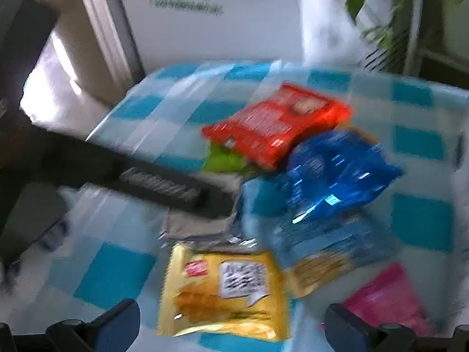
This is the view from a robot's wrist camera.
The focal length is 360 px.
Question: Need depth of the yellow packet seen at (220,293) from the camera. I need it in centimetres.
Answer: Its depth is about 22.8 cm.

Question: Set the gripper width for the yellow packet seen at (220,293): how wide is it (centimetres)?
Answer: Around 5.4 cm across.

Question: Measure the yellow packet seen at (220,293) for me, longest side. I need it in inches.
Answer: Looks like 3.2 in.

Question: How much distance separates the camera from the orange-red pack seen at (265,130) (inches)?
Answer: That's 11.2 in.

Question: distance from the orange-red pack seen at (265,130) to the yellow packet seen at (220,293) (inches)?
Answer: I get 5.4 in.

